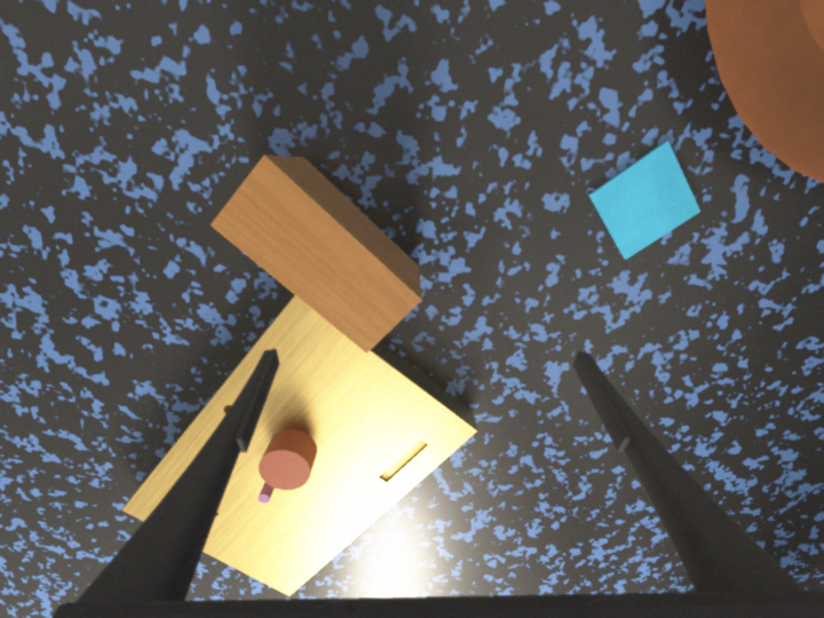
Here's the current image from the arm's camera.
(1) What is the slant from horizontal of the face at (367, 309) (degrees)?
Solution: 0
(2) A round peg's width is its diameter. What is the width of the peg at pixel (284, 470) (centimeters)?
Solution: 3.2
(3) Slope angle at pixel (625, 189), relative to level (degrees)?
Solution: 0
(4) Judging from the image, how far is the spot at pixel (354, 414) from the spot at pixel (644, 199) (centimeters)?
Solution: 21.3
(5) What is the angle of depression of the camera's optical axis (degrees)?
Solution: 69
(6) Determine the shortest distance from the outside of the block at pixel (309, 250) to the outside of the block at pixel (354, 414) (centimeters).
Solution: 1.6
